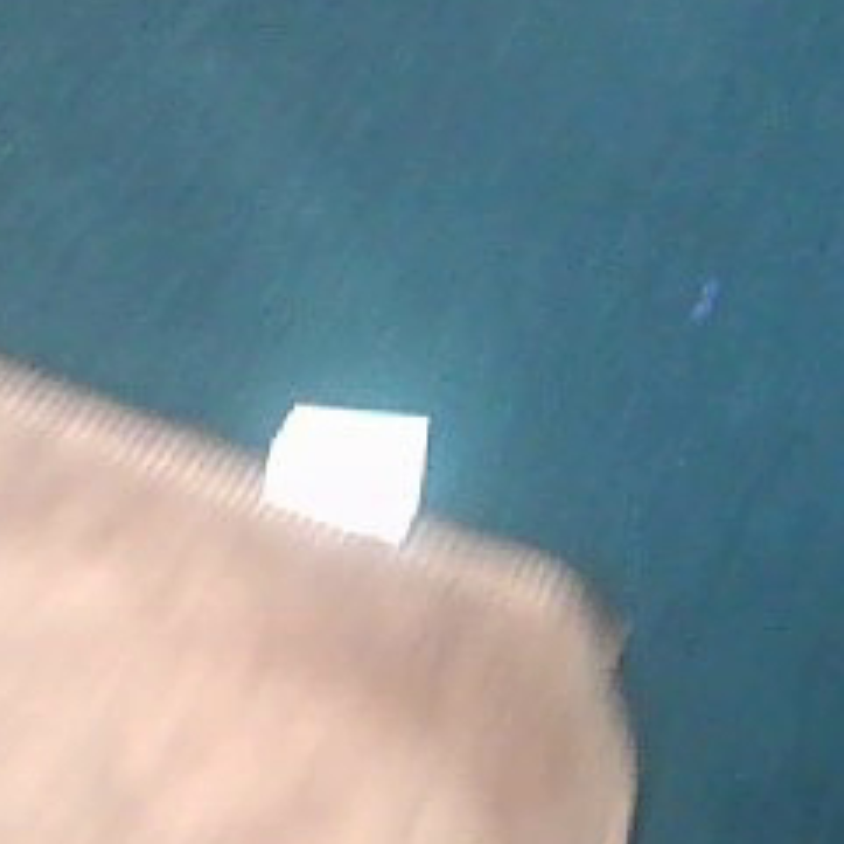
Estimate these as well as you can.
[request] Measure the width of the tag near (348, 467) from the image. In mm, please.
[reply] approximately 29 mm
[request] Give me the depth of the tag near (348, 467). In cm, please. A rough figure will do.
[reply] approximately 32 cm
